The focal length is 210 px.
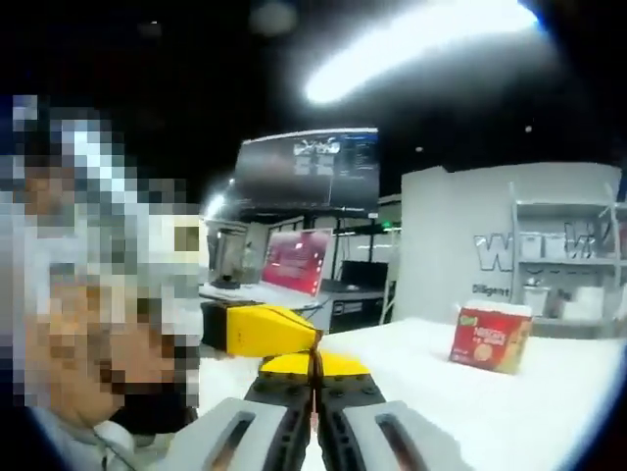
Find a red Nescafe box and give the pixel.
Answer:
(490,339)

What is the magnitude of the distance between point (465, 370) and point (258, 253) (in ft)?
15.634

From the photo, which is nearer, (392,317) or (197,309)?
(197,309)

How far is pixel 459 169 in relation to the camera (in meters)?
2.173

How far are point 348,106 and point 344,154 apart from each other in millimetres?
1618

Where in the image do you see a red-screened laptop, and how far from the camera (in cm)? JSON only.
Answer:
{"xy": [294, 260], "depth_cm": 76.2}

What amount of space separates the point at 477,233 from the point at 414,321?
6.248ft

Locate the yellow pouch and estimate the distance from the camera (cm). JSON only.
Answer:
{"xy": [265, 331], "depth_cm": 10.1}

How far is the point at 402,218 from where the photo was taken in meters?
2.766

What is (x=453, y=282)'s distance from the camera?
7.301 ft

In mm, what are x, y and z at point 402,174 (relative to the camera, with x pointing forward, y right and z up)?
(2786, 1320, 1205)

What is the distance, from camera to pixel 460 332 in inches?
18.42

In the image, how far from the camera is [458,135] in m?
1.649

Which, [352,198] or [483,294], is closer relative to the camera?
[352,198]

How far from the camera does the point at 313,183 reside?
2.306 feet

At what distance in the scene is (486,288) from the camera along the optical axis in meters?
1.866

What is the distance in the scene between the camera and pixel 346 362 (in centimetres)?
9.3

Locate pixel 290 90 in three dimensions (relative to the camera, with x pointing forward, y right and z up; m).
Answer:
(1.585, -0.245, 1.622)

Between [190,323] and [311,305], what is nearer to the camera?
[190,323]

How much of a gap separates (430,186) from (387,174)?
0.711 m
